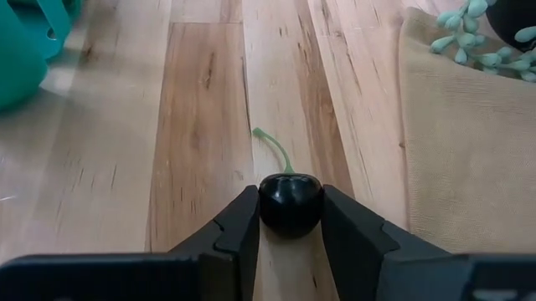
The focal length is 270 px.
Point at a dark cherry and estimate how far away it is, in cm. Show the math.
Location: (290, 203)
Edge pixels: (260, 185), (317, 179)
Apparent span = √((317 − 260)² + (185 − 179)²) = 57 px
Actual span ≈ 2.2 cm
Depth = focal length × actual span / apparent span = 270 × 2.2 / 57 = 10.4 cm
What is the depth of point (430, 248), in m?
0.061
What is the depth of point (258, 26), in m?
0.166
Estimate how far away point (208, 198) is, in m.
0.114
